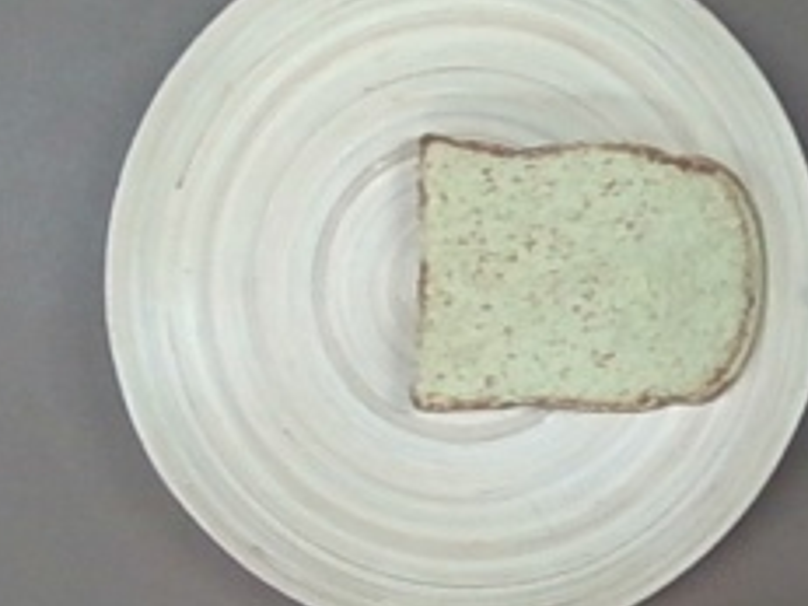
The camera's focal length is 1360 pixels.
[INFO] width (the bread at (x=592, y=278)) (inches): 6
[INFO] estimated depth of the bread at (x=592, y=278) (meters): 0.57
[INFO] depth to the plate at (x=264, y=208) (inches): 23
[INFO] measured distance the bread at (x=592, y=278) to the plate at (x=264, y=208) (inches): 6
